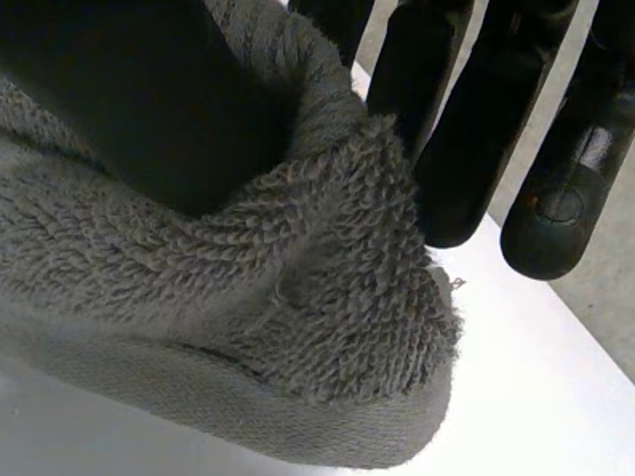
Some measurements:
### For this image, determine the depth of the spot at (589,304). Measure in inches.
That's 24.6 in.

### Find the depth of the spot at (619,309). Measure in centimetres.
Depth: 61.0 cm.

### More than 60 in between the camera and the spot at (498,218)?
no

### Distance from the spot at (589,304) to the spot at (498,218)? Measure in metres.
My estimate is 0.127 m.

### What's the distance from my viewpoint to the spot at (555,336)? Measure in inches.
The camera is 21.5 in from the spot at (555,336).

